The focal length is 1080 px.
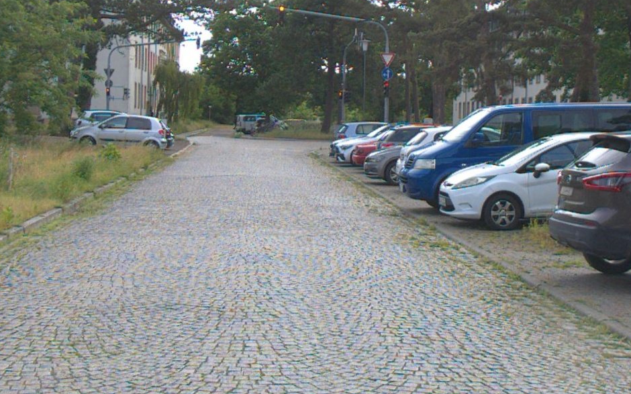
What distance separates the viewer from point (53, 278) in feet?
34.5

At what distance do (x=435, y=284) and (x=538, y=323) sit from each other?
185 cm

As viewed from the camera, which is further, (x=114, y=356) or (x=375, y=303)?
(x=375, y=303)

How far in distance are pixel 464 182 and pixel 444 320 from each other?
8913 millimetres

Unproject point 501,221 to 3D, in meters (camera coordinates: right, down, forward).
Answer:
(2.91, 0.35, 17.15)

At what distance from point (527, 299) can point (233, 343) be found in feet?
12.6

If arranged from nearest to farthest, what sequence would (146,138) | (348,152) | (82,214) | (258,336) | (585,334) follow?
(258,336) → (585,334) → (82,214) → (348,152) → (146,138)

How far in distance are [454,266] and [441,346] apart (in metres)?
4.72

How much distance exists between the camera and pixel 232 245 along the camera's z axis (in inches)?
525

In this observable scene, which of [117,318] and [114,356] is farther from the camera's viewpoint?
[117,318]

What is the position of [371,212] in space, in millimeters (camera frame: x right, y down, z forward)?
(1011, 266, 19719)

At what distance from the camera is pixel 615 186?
10869 millimetres

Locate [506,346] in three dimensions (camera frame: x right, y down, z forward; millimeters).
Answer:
(1336, 993, 7711)

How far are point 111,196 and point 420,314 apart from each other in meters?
14.3

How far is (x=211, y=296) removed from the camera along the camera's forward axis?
9.39m

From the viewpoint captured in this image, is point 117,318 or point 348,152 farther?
point 348,152

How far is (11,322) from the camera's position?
26.8 feet

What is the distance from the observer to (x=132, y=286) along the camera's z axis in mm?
9925

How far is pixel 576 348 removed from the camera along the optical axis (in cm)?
808

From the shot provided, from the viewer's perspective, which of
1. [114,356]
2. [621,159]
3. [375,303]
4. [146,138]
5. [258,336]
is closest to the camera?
[114,356]

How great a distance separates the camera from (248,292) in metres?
9.70

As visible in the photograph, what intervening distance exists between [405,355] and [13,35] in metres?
36.8

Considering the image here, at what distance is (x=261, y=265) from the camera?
11435mm
